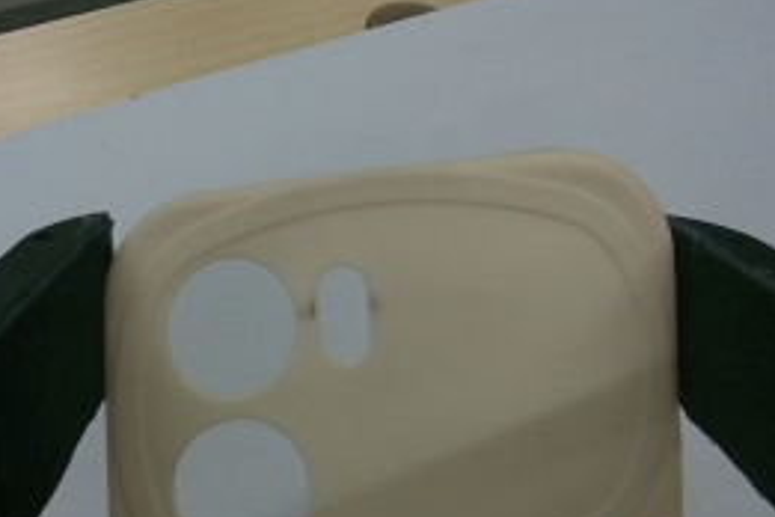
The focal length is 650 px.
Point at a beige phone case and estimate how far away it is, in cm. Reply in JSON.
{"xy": [393, 328], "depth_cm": 8.6}
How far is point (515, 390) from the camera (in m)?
0.08
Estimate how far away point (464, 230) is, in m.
0.09
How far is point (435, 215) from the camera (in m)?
0.09
